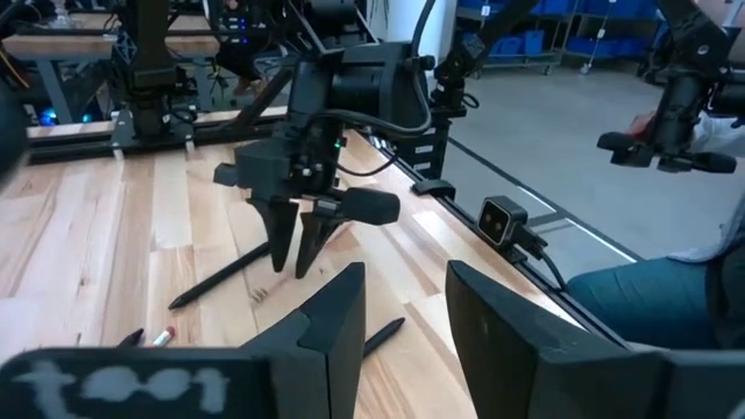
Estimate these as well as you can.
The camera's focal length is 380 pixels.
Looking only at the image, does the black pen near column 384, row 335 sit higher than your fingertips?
No.
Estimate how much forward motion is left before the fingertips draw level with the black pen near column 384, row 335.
17.5 cm.
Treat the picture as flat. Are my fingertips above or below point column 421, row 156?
Below.
